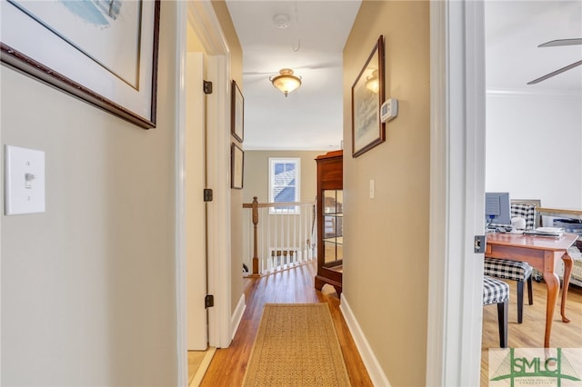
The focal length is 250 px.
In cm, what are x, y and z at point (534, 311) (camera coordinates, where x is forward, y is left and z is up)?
(241, -230, -111)

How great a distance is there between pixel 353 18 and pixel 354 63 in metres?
0.31

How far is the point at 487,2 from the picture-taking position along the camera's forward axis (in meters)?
2.00

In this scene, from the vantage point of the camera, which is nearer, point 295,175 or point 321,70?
point 321,70

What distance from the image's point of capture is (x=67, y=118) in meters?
0.56

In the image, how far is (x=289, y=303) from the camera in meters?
2.60

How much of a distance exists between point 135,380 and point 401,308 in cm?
107

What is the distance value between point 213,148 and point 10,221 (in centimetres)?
138

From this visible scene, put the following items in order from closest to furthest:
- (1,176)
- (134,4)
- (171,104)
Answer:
(1,176) < (134,4) < (171,104)

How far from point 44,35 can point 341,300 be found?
256 cm

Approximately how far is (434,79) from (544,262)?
1.70 m

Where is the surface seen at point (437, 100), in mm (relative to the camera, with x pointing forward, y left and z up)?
(871, -501, 318)

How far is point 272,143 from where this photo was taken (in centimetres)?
673

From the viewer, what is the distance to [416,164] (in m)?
1.05

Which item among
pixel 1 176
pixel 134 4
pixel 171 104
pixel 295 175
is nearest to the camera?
pixel 1 176

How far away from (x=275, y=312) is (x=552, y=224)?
376cm

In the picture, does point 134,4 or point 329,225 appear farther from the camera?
point 329,225

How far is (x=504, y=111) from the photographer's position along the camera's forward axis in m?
3.65

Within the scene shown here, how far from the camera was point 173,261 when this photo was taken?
1.02 m

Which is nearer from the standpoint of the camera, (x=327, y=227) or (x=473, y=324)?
(x=473, y=324)

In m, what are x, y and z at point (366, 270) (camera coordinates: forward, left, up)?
(1.72, -0.51, -0.52)

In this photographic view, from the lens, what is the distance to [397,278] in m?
1.23

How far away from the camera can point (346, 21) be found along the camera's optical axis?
2010 mm
